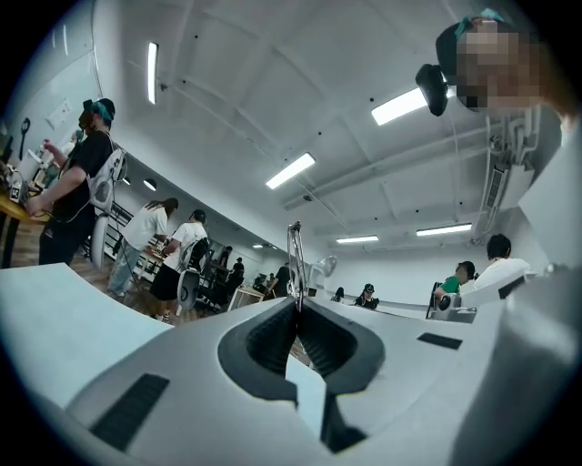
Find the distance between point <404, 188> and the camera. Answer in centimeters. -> About 227.0 centimeters.
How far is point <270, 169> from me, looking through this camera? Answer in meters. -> 3.247 meters, roughly.
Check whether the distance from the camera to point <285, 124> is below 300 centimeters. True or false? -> True
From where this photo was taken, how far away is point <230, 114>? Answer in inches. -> Approximately 87.2 inches.
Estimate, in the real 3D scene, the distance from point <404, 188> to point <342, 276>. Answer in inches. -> Roughly 133.0 inches in a straight line.
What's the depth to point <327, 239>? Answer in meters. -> I'd say 4.942 meters.
